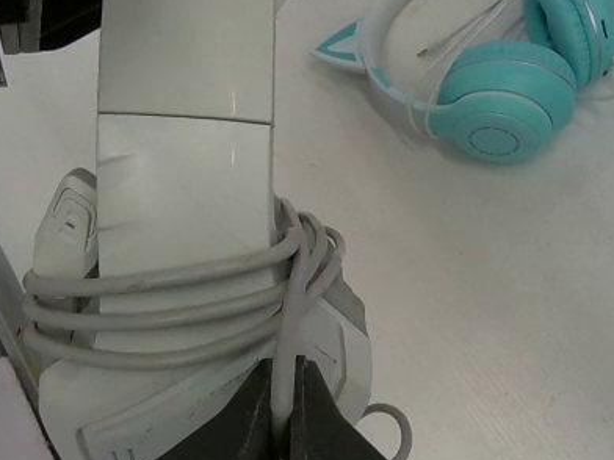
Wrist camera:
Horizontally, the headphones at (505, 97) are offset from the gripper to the right.
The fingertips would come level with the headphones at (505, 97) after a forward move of 25.6 cm.
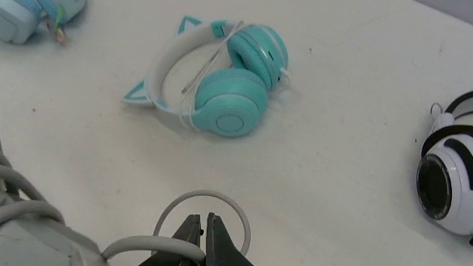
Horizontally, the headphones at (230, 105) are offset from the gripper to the right.
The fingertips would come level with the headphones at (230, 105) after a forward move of 23.5 cm.
